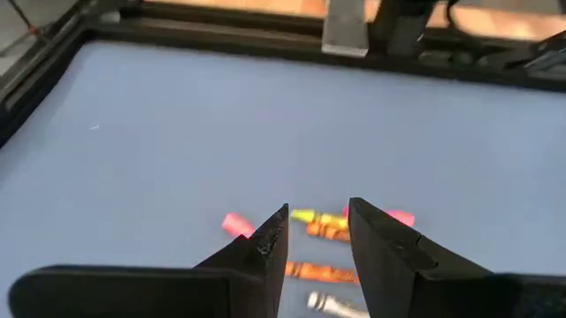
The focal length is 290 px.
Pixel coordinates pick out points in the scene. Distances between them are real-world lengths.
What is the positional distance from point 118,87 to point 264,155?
0.179 m

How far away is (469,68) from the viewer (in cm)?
31.3

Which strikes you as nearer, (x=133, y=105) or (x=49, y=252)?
(x=49, y=252)

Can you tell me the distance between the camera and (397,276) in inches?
2.63

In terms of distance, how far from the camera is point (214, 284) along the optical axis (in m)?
0.035

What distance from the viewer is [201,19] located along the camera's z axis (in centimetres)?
35.8

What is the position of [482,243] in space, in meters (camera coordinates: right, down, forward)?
(0.152, 0.063, 0.220)

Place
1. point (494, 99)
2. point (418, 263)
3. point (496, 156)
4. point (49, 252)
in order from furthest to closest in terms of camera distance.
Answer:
point (494, 99) > point (496, 156) > point (49, 252) > point (418, 263)

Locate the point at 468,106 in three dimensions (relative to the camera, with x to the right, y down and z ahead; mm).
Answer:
(195, -59, 303)

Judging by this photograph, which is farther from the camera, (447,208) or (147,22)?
(147,22)

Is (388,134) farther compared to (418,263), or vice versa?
(388,134)

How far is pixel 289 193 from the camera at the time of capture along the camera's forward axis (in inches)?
9.34

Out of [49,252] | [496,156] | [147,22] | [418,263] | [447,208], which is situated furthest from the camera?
[147,22]

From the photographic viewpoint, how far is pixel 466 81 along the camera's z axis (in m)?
0.323

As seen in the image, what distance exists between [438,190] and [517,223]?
6.4cm

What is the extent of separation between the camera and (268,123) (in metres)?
0.279

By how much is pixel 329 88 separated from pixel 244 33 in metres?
0.127

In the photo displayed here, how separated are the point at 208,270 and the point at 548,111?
0.401 metres

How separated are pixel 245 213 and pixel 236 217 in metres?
0.011

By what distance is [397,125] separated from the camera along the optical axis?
0.284 m

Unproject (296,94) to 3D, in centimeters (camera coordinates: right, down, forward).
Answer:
(1.2, -7.1, 30.2)

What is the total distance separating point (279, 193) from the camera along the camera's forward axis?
23.7 cm

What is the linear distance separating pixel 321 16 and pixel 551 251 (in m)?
0.333
